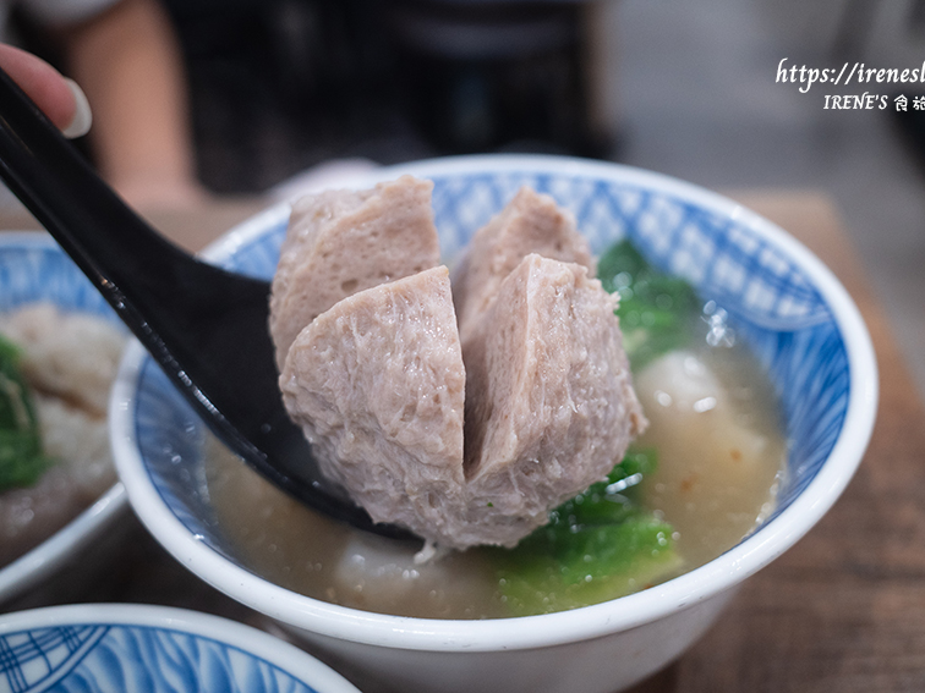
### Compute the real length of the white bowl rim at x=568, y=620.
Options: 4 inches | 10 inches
4 inches

